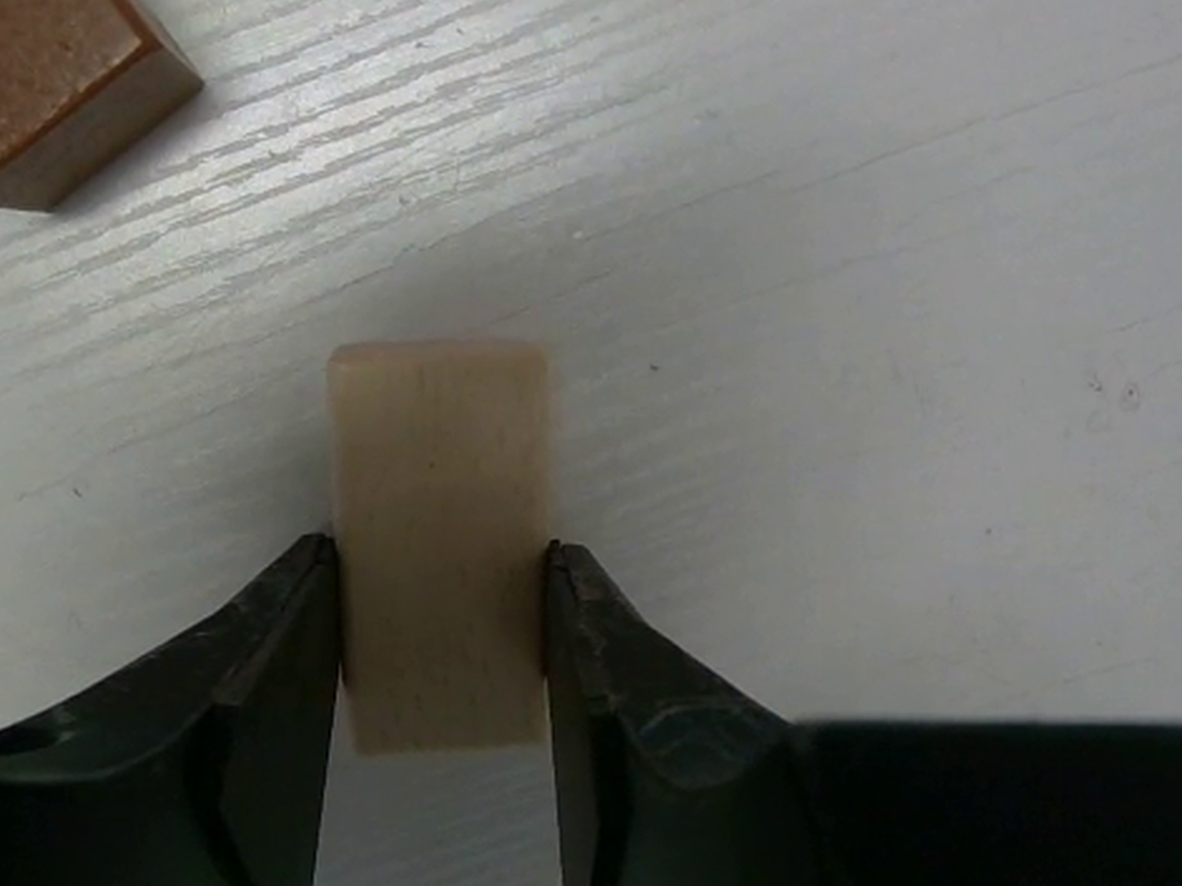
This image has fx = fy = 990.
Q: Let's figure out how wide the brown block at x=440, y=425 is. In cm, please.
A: 3.0
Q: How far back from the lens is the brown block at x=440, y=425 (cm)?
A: 13.6
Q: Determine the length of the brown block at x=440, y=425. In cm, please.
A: 6.0
